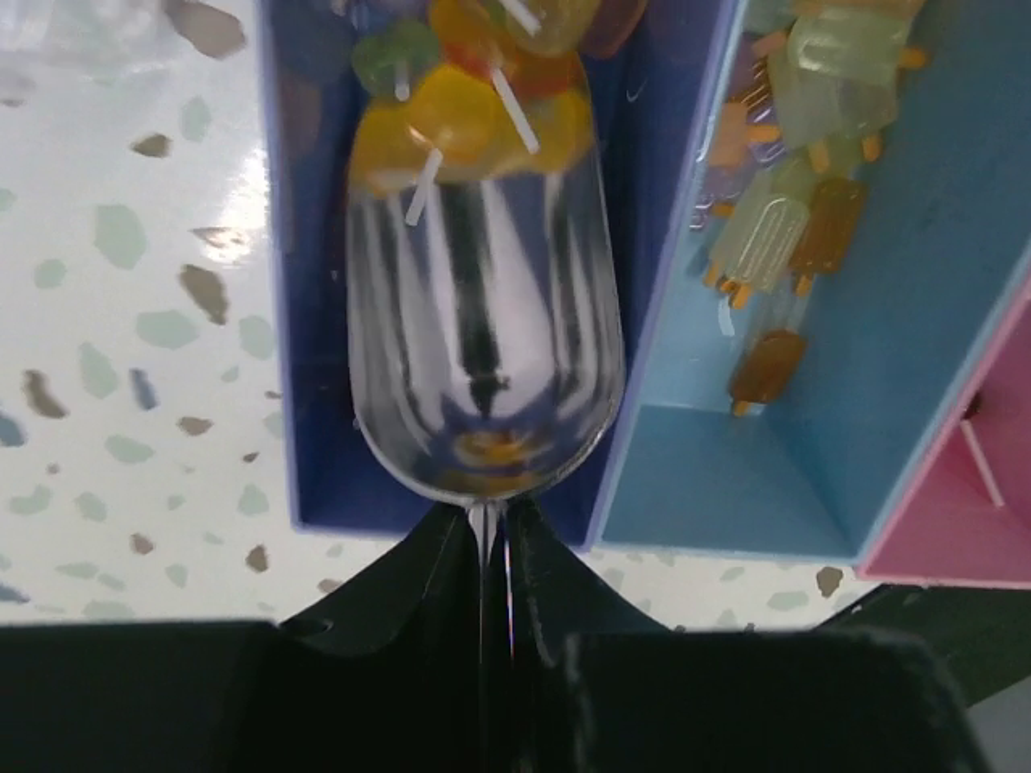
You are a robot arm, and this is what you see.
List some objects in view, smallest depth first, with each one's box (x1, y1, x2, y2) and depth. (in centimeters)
1. toy popsicle: [429, 0, 585, 100], 12.7 cm
2. toy popsicle: [351, 19, 440, 101], 12.9 cm
3. dark blue bin: [264, 0, 735, 546], 13.3 cm
4. toy popsicle: [788, 8, 926, 85], 15.4 cm
5. toy popsicle: [768, 50, 897, 172], 16.3 cm
6. toy popsicle: [709, 103, 780, 167], 16.4 cm
7. toy popsicle: [789, 179, 867, 296], 18.0 cm
8. toy popsicle: [704, 169, 809, 309], 18.6 cm
9. pink bin: [860, 280, 1031, 588], 18.7 cm
10. toy popsicle: [728, 330, 807, 415], 20.9 cm

